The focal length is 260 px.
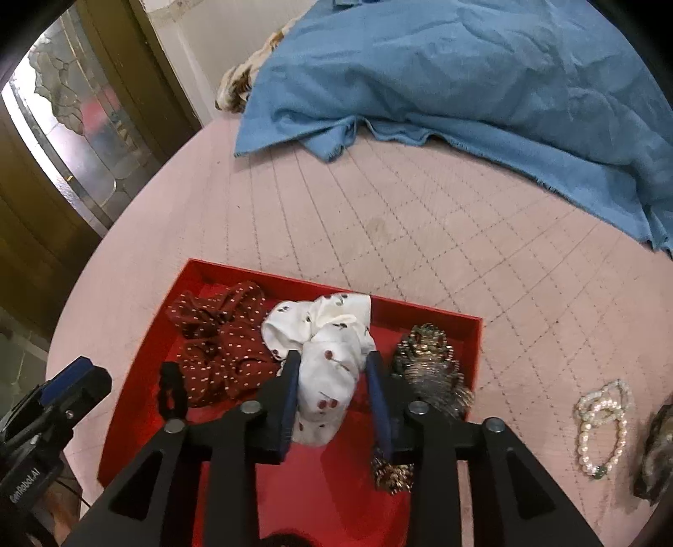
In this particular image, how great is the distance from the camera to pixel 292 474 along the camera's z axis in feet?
0.435

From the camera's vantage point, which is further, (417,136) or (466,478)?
(417,136)

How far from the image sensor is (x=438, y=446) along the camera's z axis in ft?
0.194

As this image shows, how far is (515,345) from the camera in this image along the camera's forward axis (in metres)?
0.150

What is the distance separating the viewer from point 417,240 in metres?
0.215

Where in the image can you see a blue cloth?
[462, 83]

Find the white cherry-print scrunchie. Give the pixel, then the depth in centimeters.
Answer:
(331, 379), 10.1 centimeters

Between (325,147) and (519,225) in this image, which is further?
(325,147)

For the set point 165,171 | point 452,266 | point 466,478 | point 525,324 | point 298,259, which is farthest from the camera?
point 165,171

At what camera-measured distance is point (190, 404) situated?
14.5cm

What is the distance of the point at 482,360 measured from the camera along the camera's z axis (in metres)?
0.152

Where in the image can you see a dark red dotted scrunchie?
(223, 349)

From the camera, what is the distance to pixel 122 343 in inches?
8.63

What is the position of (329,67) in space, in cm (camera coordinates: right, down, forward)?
(-0.4, -32.3, 27.2)

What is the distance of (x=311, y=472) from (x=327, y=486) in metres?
0.013

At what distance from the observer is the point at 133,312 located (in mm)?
241

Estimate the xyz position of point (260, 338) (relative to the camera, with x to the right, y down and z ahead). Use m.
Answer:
(-0.047, 0.032, 0.162)

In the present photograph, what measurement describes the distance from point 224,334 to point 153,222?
1.029 feet

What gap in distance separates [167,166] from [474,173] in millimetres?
614

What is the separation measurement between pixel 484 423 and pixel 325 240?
19.8cm
